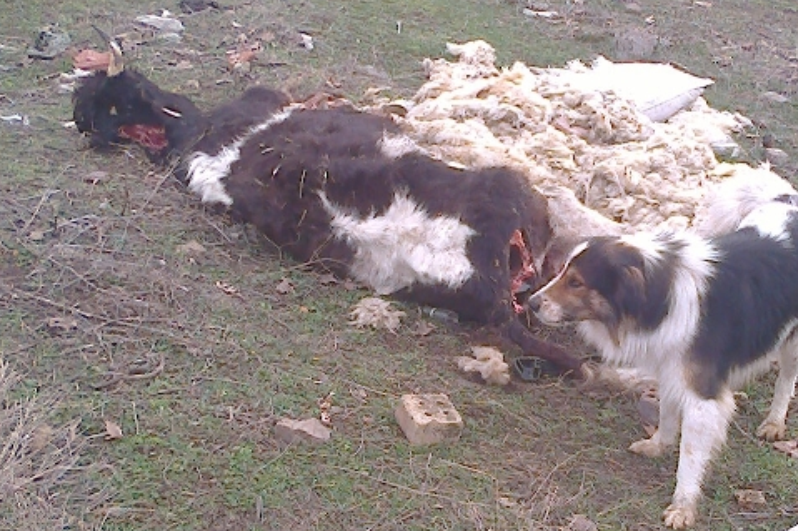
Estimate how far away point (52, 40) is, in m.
6.31
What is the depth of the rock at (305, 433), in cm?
350.2
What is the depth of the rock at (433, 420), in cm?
367.8
